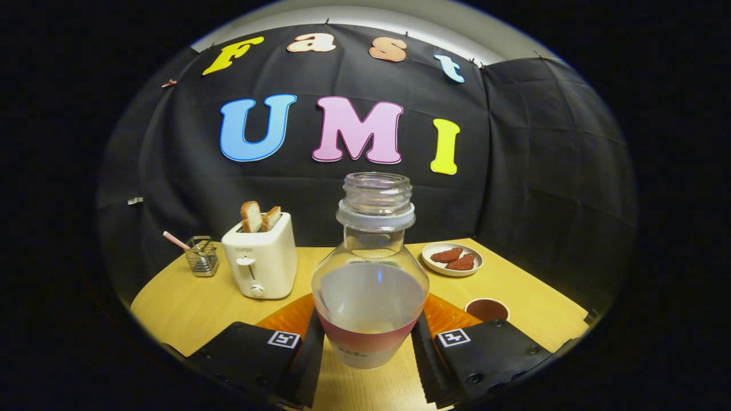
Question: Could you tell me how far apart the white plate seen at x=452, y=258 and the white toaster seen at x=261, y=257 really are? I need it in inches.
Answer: 19.5 inches

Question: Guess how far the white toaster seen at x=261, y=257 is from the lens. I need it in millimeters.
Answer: 273 millimeters

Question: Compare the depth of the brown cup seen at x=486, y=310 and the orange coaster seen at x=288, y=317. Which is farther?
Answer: the brown cup

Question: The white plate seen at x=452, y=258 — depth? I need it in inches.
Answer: 20.0 inches

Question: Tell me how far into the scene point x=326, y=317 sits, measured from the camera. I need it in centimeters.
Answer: 8.2 centimeters

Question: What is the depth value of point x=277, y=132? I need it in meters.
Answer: 0.544 meters

